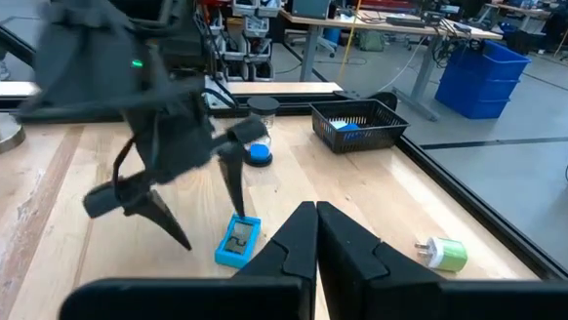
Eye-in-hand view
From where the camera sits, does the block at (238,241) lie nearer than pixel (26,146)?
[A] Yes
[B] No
[A]
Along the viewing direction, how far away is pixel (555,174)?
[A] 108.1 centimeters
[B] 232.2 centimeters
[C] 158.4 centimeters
[B]
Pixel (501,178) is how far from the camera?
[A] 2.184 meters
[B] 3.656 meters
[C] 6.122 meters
[A]
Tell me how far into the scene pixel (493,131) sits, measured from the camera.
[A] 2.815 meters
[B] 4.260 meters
[A]
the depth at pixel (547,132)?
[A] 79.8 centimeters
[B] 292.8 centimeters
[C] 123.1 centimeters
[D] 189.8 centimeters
[B]
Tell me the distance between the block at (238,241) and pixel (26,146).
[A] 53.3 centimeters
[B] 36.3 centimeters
[B]
